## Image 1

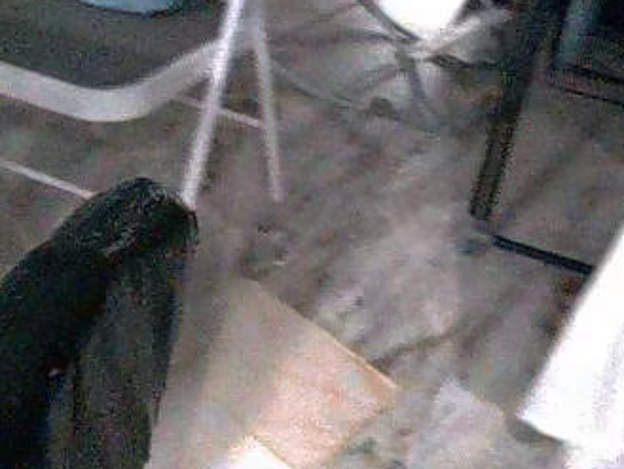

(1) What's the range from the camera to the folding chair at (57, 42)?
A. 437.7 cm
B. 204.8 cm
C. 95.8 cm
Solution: C.
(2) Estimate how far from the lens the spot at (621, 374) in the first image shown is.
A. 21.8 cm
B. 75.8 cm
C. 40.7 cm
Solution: B.
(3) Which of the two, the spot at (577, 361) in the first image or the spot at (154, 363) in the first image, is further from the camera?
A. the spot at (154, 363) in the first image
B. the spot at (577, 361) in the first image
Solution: B.
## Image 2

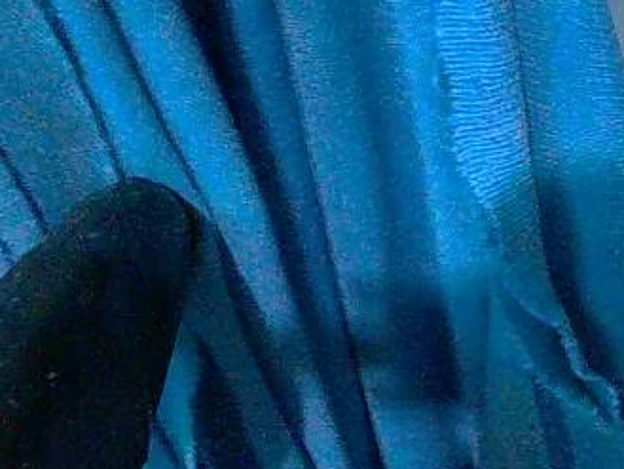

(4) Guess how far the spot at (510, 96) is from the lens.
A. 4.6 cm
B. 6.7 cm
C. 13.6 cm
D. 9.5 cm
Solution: D.
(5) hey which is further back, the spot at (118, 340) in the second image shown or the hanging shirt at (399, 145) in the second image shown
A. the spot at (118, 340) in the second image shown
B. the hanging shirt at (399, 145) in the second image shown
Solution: B.
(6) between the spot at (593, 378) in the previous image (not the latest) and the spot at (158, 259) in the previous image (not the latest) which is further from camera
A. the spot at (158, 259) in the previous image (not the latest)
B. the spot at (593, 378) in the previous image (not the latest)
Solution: B.
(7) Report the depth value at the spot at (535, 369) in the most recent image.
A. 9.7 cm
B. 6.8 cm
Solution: A.
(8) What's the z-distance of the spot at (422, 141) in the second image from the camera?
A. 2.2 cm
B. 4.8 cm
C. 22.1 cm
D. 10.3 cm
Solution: D.
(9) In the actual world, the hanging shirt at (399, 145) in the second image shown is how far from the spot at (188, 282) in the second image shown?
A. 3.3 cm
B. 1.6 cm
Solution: A.
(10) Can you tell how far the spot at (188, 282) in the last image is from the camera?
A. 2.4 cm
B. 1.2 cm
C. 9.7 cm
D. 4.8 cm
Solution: C.
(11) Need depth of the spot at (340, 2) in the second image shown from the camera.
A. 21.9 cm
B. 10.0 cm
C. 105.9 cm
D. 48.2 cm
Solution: B.
